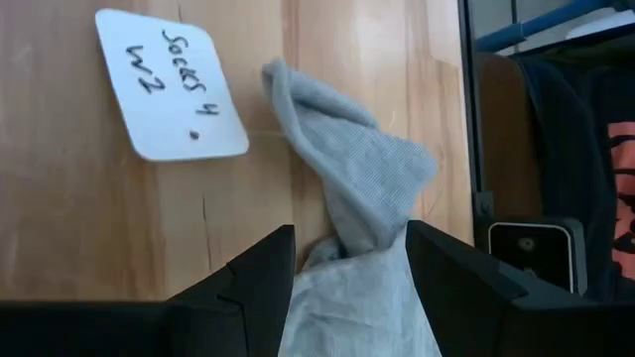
Is the white card to the gripper's left or to its right? -> left
What's the camera's distance to the white card? Use inches. -> 3.5 inches
Up or down, and how much, to bring the fingers in line with the white card in the wrist camera picture? Use inches. -> up by 1.6 inches
